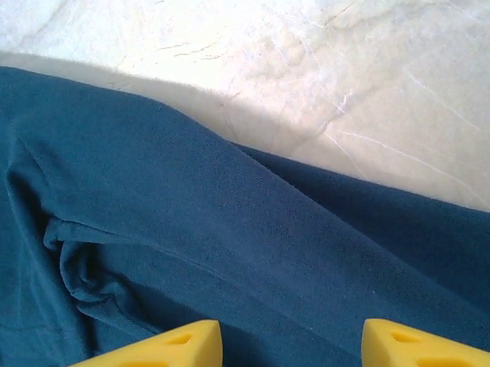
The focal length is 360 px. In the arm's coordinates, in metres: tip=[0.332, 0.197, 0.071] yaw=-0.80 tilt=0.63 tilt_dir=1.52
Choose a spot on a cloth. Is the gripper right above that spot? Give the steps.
Cloth: at (146, 226)
Spot straight below the gripper: (349, 292)
Gap right in the image: about -0.106 m
Gap up in the image: about 0.025 m
Image right, in the arm's axes = (cos(yaw), sin(yaw)) = (cos(-0.80), sin(-0.80)) = (0.697, -0.717)
Image up, in the arm's axes = (-sin(yaw), cos(yaw)) = (0.717, 0.697)
Move = gap right * image right + gap up * image up = -0.106 * (0.697, -0.717) + 0.025 * (0.717, 0.697) = (-0.056, 0.093) m
Target = tip + move = (0.332, 0.197) + (-0.056, 0.093) = (0.276, 0.290) m
Distance to move = sqrt((-0.056)^2 + 0.093^2) = 0.109 m
Lined up (within 0.02 m)? 0.109 >= 0.02, so no
